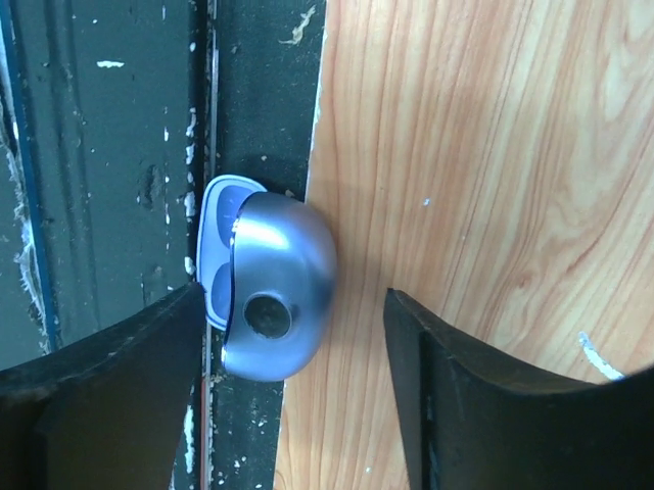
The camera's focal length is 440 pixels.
The z-distance from the camera to the spot at column 324, row 417 is 17.8 cm.
distance from the spot at column 481, row 357 to the spot at column 440, row 278 is roughly 6.5 cm
The z-distance from the camera to the spot at column 500, row 23 is 11.7 cm.
The z-distance from the camera to the spot at column 505, row 140 is 12.8 cm.
The camera sees the spot at column 440, row 278 at a depth of 14.8 cm.
Of the spot at column 132, row 349 and the spot at column 610, row 56, the one in front from the camera's view is the spot at column 132, row 349.
The range from the camera to the spot at column 481, row 357 is 8.4 cm.
